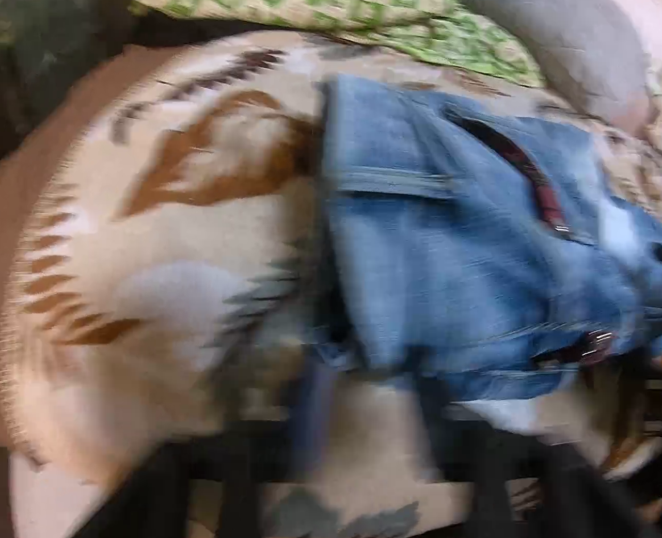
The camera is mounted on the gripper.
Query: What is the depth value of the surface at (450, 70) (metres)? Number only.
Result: 0.356
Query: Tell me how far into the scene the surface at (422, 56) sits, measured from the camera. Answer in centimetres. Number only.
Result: 35.0
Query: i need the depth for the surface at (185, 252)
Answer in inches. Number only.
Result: 6.2
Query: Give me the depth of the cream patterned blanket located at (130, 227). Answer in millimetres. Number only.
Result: 160
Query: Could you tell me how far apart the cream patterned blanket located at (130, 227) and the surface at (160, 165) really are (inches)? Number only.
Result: 2.0
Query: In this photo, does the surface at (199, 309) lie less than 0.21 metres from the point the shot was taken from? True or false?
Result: True.
